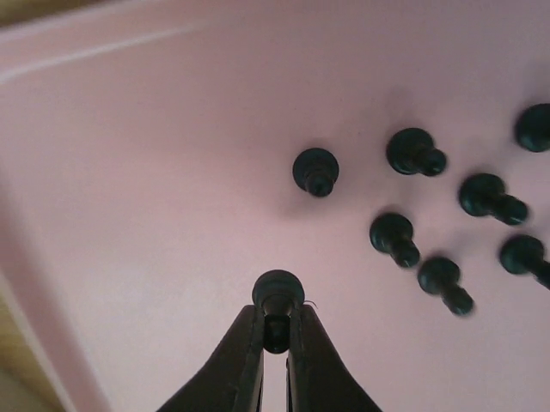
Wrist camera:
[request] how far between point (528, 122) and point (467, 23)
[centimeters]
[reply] 3.7 centimeters.
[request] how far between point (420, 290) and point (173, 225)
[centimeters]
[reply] 10.1 centimeters.
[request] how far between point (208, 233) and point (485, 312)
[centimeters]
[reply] 11.7 centimeters.
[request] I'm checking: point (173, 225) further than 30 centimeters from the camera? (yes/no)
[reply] No.
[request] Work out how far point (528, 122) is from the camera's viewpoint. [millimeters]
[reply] 107 millimeters.
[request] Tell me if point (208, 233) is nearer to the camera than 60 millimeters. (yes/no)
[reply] No.
